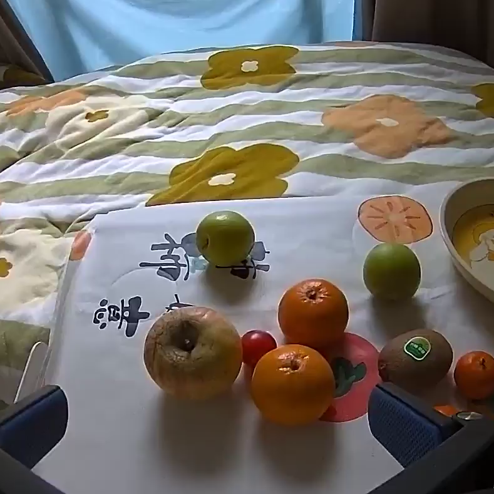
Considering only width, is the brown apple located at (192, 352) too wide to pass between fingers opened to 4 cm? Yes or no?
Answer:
yes
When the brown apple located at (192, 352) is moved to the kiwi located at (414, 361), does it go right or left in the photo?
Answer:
right
